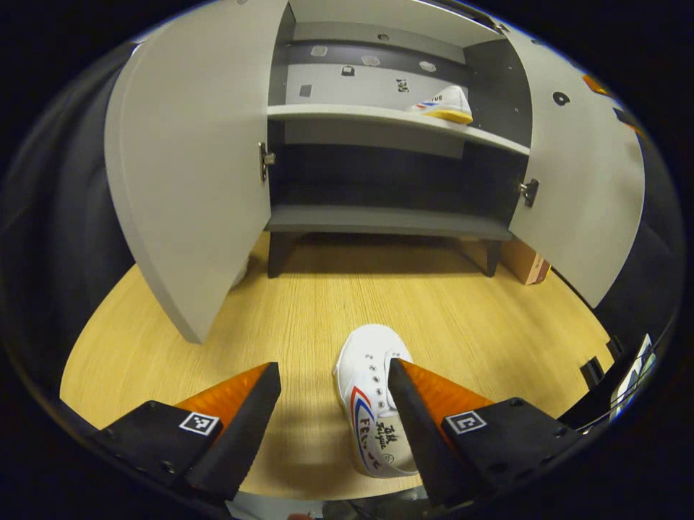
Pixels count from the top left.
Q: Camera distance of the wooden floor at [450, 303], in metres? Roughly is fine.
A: 0.39 m
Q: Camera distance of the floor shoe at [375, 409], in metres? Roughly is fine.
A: 0.19 m
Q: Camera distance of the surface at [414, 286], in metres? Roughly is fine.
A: 0.42 m
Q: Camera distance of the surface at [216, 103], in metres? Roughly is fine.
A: 0.13 m
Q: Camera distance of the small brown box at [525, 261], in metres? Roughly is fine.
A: 0.42 m
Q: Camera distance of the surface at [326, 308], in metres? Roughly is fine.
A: 0.36 m
